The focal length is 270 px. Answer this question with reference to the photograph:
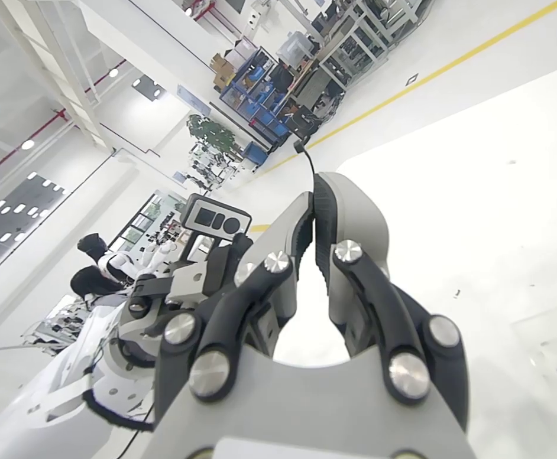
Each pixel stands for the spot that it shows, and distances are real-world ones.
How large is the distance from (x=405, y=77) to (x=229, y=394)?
10.687 feet

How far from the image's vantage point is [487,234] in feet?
1.018

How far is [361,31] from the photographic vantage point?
135.09 inches

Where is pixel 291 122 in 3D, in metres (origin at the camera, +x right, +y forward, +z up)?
(0.233, 4.096, 1.770)

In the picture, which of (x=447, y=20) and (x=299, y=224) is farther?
(x=447, y=20)

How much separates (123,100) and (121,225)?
113.25 inches

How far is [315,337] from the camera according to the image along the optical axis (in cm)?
49.4

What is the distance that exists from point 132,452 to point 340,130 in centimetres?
373.7

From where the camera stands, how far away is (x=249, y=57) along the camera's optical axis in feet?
13.562

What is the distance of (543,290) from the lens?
0.789 ft

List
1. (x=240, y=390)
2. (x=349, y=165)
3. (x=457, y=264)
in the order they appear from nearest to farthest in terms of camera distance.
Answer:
(x=240, y=390)
(x=457, y=264)
(x=349, y=165)

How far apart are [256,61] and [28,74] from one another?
4083 mm

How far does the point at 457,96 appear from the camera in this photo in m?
1.633

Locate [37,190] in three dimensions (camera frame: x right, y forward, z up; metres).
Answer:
(-4.992, 6.245, 0.929)

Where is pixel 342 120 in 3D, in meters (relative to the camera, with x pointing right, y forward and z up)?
(0.890, 3.385, 1.524)

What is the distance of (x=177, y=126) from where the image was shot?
640.8 centimetres

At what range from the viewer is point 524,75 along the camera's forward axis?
48.74 inches

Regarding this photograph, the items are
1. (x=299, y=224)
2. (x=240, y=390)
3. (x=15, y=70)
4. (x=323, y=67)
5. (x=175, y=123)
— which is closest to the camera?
(x=240, y=390)

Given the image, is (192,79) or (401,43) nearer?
(401,43)

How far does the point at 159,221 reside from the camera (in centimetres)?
662.1

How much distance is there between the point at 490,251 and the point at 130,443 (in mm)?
3465

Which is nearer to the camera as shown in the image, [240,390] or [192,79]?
[240,390]

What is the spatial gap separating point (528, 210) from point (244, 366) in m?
0.377
